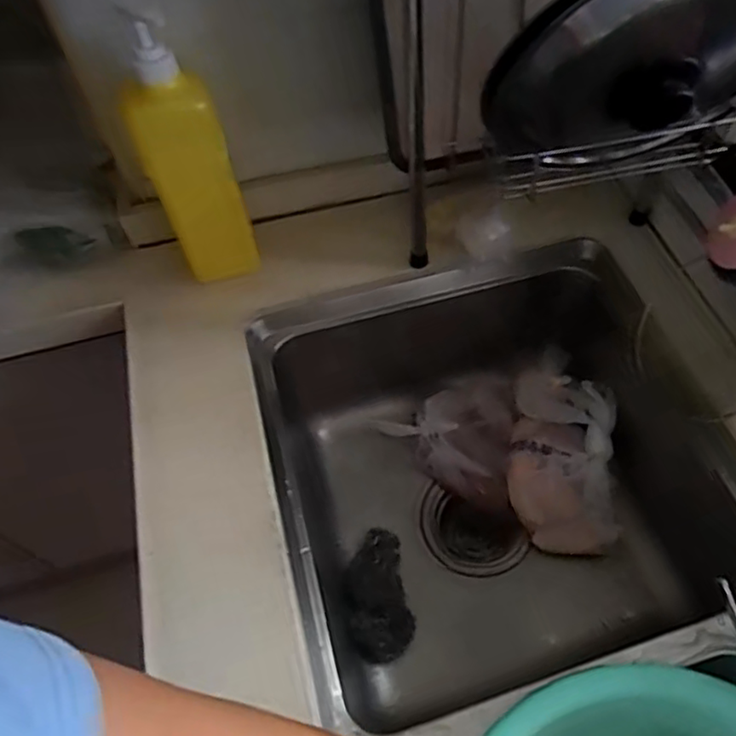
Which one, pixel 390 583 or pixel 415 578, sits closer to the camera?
pixel 390 583

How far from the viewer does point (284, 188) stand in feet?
2.327

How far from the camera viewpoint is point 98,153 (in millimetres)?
782

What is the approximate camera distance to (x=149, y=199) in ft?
2.273

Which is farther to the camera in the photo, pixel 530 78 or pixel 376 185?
pixel 376 185

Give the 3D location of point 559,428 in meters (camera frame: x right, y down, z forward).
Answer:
(0.233, 0.073, 0.743)

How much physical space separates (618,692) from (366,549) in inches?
12.43

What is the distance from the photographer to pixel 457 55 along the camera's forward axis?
50.0cm

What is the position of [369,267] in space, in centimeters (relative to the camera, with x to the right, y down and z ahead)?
(0.3, -10.9, 68.1)

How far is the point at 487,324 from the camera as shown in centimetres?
75.9

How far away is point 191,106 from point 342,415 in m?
0.401

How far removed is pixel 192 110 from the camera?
521mm

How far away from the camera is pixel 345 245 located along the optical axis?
27.50 inches

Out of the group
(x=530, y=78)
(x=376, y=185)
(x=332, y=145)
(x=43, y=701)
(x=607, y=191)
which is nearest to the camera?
(x=43, y=701)

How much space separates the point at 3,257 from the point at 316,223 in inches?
12.21

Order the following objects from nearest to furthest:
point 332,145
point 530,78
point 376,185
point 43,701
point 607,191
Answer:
1. point 43,701
2. point 530,78
3. point 607,191
4. point 376,185
5. point 332,145

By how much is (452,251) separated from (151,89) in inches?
13.02

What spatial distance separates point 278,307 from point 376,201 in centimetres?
17.9

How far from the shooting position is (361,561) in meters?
0.710

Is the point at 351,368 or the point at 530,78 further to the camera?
the point at 351,368

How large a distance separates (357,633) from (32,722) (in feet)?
1.510

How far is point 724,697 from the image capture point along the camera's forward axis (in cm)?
46.1

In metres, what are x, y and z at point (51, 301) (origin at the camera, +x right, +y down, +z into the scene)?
(-0.317, -0.068, 0.667)
